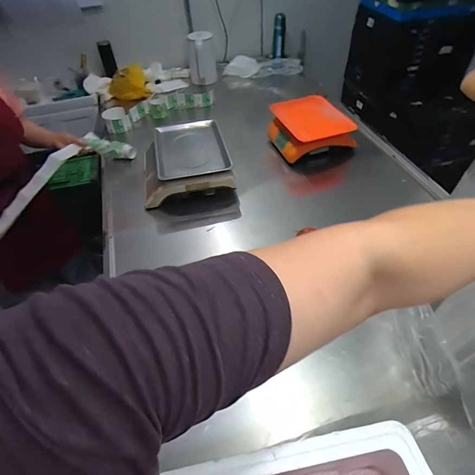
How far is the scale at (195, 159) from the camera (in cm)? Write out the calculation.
Endpoints: (144, 164), (232, 164)
Physical size ≈ 31.3 cm
Size in pixels = 232 − 144 = 88 px
Focal length ≈ 320 px
Distance from the camera = focal length × physical size ÷ size in pixels = 320 × 31.3 ÷ 88 = 113.8 cm
